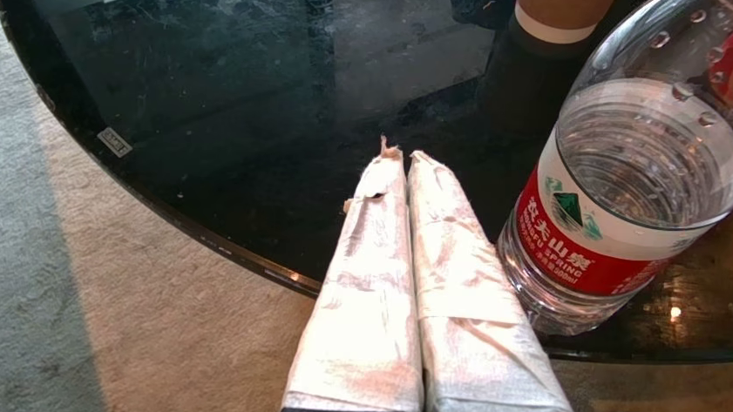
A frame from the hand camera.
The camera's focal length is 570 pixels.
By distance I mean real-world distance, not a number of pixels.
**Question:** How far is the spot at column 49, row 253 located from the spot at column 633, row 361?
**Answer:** roughly 76.8 centimetres

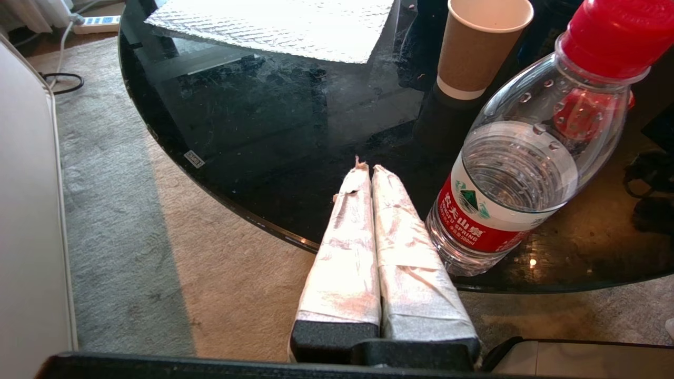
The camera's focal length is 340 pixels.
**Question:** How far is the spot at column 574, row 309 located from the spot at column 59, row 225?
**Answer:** roughly 101.6 centimetres

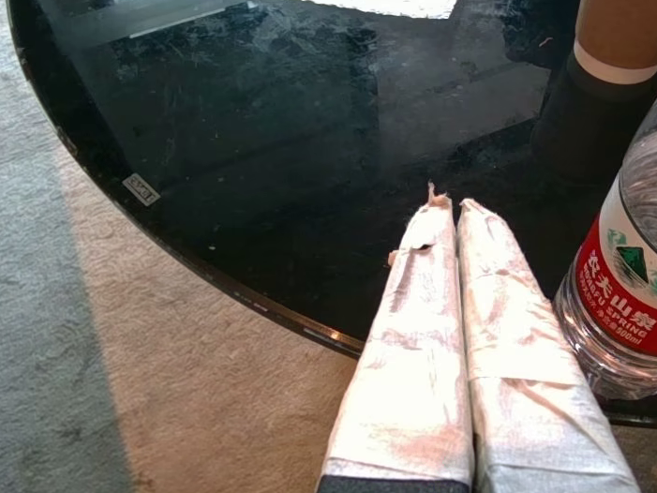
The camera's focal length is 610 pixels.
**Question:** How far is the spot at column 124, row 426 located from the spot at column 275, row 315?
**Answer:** roughly 51.4 centimetres

